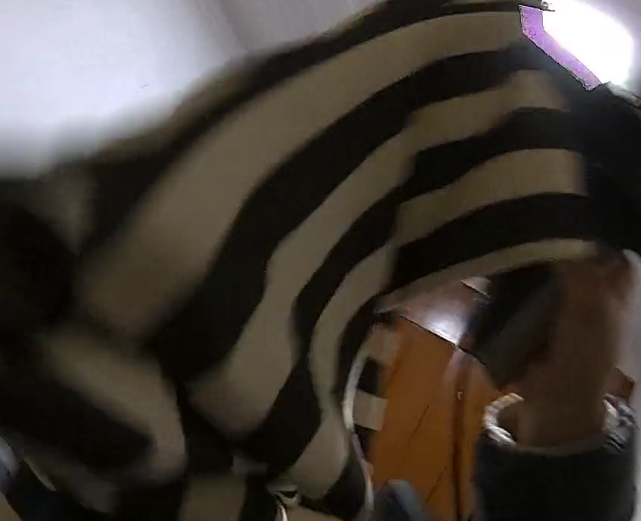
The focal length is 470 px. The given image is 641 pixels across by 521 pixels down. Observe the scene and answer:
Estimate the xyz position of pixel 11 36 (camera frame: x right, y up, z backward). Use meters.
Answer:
(-1.050, 0.912, -1.318)

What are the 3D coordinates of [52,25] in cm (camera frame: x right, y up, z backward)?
(-96.5, 100.1, -147.3)

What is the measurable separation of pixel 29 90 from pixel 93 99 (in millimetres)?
339

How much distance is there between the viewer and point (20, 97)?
1.467 metres

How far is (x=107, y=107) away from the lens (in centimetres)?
190.8

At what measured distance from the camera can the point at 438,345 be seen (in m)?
3.352

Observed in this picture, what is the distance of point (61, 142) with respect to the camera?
1733mm

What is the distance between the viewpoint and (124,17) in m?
1.782

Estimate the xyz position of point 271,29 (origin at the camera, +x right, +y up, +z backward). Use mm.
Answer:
(-220, 1375, -2518)

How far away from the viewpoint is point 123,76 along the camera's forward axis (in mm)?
1920

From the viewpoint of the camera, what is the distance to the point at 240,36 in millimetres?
2596

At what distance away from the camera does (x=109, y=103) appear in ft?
6.264

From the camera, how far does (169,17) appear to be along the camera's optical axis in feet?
6.669
